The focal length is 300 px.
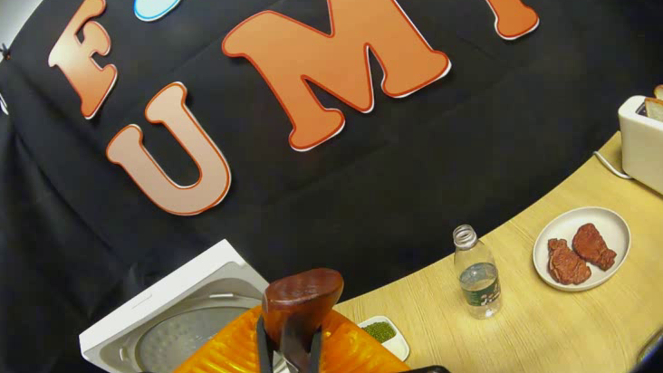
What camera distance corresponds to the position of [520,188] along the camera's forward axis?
23.89 inches

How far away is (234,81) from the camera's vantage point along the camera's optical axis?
0.51 metres

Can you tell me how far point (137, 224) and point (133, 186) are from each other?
13.6 centimetres

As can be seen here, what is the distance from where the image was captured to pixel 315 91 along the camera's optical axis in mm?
519

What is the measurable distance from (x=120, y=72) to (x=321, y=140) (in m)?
0.50

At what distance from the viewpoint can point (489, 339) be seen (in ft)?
1.15

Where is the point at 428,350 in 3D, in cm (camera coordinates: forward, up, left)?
(40.0, -31.7, -18.0)

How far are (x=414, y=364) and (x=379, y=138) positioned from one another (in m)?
0.48

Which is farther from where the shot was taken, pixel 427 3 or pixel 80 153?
pixel 80 153

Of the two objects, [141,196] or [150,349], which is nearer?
[150,349]

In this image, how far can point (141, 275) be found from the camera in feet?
2.38

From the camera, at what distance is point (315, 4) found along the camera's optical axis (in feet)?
1.46

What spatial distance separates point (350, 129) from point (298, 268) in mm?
406

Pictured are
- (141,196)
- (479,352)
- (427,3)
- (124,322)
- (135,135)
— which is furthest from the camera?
(141,196)

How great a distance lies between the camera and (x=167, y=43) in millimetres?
466

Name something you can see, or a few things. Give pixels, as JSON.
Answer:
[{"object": "water bottle", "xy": [479, 282]}]

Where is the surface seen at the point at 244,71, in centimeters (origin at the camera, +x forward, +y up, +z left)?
(50.1, 25.3, 16.4)

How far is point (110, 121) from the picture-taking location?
0.53 meters
